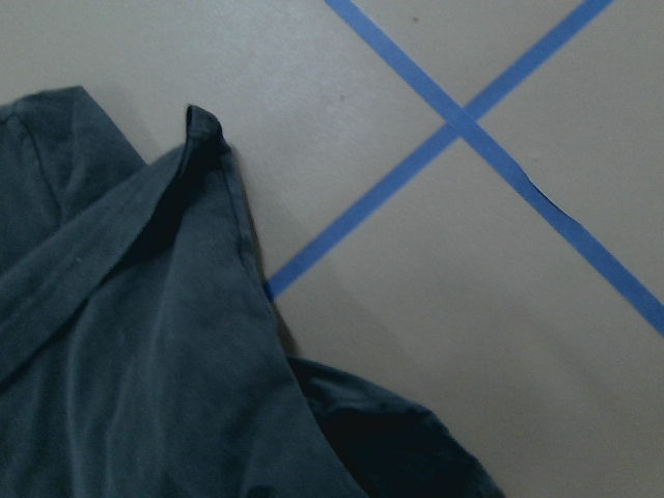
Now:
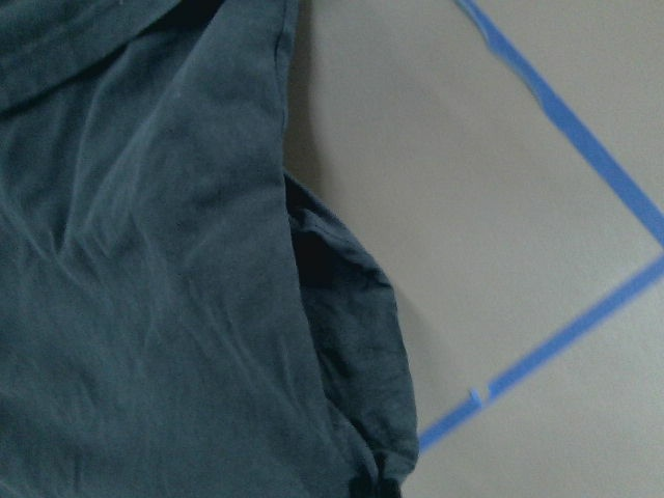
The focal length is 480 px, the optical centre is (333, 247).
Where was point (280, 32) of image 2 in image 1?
moved
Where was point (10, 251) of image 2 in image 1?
out of view
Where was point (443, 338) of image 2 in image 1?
out of view
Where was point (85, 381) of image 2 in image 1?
out of view
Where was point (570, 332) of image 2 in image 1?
out of view
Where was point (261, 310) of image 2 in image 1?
out of view
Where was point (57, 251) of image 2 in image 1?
out of view
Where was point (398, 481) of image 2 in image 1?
out of view
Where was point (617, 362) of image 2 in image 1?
out of view
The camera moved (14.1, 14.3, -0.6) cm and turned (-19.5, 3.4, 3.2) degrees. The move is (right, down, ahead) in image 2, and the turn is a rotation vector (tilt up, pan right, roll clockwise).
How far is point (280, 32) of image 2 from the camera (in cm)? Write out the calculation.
Same point in image 1: it moved, so can't triangulate
Estimated depth: about 22.0 cm
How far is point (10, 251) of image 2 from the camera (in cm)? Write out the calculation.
Same point in image 1: out of view, so can't triangulate
Estimated depth: about 26.1 cm
